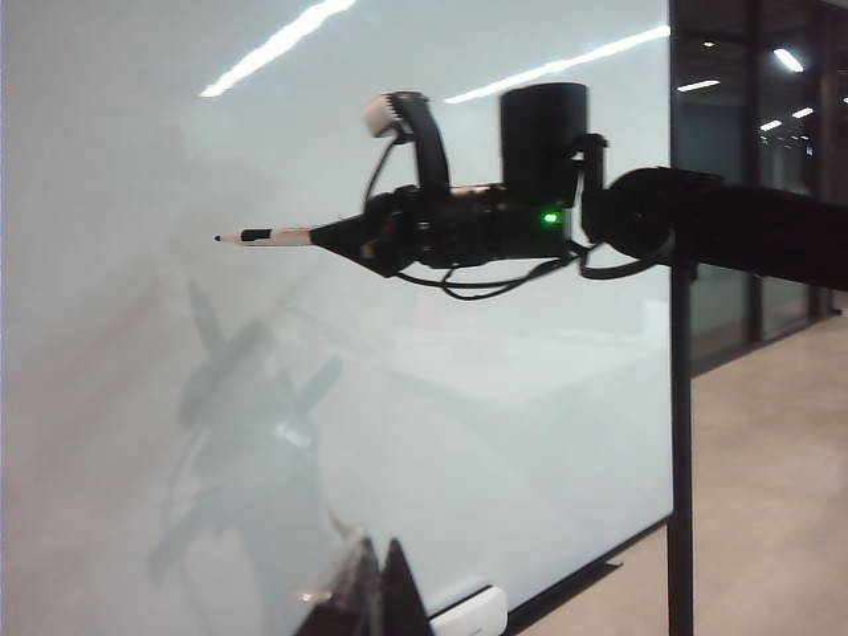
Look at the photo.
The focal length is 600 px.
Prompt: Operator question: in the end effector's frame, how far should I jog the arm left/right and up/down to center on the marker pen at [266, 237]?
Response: 134 mm to the left, 103 mm down.

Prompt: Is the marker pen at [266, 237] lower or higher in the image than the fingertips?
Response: Higher.

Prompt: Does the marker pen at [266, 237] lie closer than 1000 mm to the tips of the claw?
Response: Yes.

